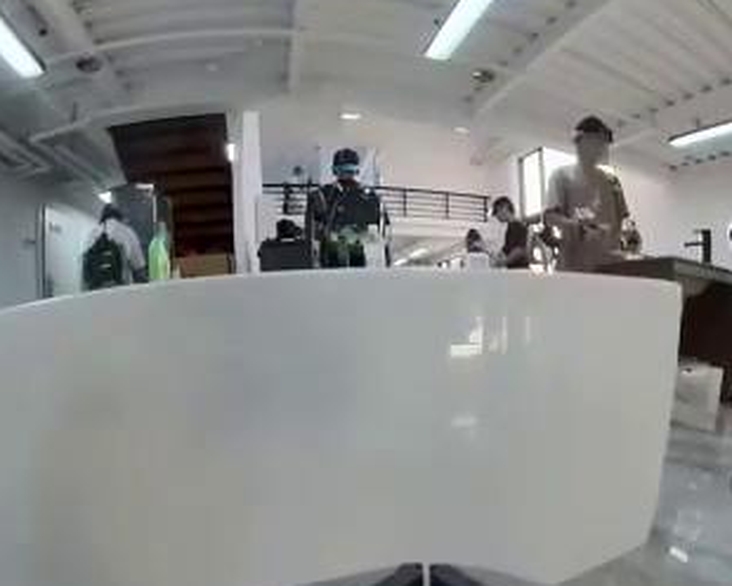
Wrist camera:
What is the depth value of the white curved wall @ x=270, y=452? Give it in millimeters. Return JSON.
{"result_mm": 377}

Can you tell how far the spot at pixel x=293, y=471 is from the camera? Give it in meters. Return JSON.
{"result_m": 0.380}

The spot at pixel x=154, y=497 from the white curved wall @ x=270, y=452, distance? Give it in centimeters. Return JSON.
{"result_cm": 15.3}

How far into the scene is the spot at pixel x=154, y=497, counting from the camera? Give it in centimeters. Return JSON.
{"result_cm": 34.9}

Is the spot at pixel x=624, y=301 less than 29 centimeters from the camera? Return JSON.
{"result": false}

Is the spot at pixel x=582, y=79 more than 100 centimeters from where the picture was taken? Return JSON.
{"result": true}

